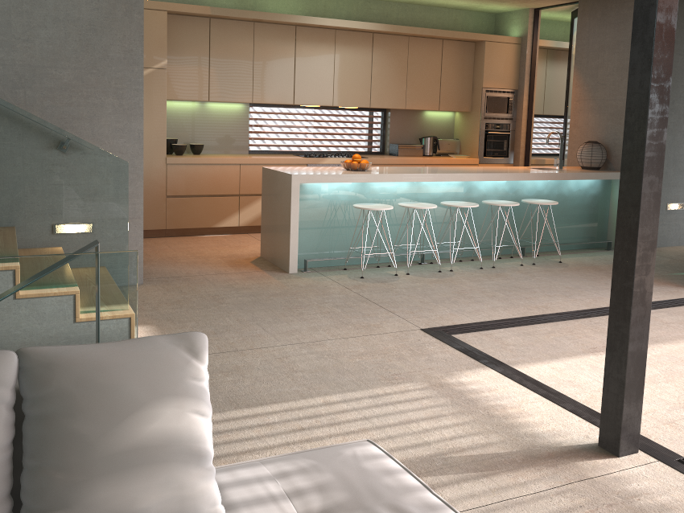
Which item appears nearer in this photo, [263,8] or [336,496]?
[336,496]

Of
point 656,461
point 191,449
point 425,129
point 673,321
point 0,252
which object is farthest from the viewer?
point 425,129

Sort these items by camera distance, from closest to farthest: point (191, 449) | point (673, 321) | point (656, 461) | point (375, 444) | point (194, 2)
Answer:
point (191, 449) → point (375, 444) → point (656, 461) → point (673, 321) → point (194, 2)

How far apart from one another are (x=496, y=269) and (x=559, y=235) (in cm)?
147

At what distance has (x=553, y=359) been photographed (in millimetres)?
4505

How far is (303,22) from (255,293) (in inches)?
153

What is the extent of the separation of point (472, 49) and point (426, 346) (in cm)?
607

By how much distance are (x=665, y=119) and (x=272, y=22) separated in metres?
6.03

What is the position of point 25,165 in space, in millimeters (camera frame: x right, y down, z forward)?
(-1846, -534, 4137)

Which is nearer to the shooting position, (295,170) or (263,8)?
(295,170)

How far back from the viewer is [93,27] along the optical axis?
5345 mm

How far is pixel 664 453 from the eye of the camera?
10.6 feet

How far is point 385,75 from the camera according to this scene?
29.4 ft

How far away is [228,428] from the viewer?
11.0 ft

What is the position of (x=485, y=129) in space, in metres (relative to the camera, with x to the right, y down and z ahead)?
(1.96, -1.73, 9.56)

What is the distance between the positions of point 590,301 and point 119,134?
4.02 metres

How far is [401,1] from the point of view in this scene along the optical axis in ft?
30.0

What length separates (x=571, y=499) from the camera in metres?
2.85

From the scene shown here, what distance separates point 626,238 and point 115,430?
2.25 m

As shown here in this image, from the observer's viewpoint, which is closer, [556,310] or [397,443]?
[397,443]

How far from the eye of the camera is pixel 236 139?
8.71 meters

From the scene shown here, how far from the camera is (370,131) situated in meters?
9.65

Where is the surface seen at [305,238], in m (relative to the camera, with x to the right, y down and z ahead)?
(-0.34, -0.17, 6.64)
